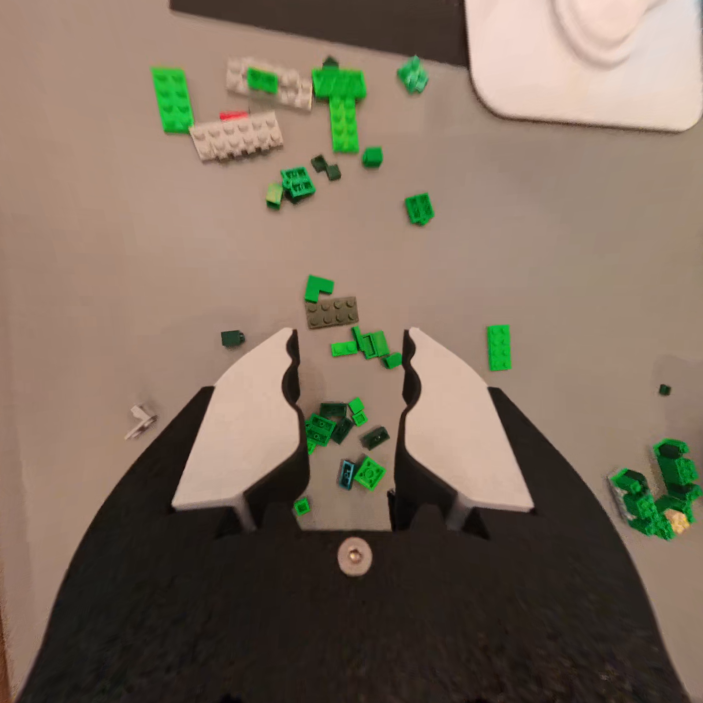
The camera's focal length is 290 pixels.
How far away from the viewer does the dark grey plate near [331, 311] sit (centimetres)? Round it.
18 cm
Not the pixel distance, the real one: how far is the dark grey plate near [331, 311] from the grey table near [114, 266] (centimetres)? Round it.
12 cm
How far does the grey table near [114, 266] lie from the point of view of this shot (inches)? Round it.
6 in
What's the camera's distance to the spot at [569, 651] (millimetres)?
40 mm
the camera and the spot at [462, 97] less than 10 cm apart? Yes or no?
no
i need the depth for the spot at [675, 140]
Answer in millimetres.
252 mm
